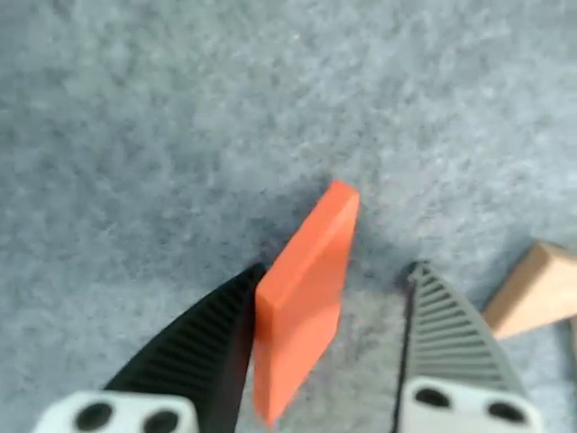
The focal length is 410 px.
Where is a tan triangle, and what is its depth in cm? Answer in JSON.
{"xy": [533, 290], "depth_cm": 11.0}
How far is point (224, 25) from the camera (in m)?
0.086
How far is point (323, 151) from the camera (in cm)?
9.9
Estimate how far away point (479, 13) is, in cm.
8.6
